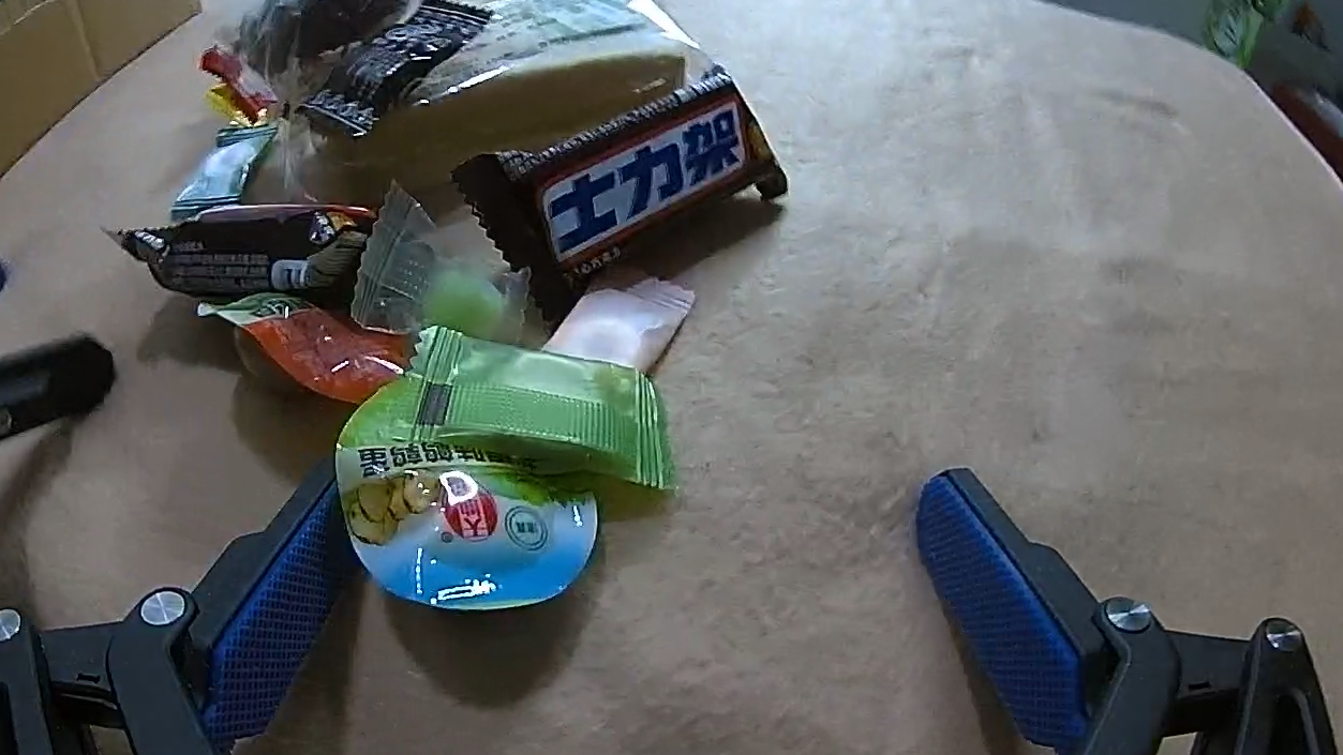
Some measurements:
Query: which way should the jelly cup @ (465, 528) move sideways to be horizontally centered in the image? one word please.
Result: right
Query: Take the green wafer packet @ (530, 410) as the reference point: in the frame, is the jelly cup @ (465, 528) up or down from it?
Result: down
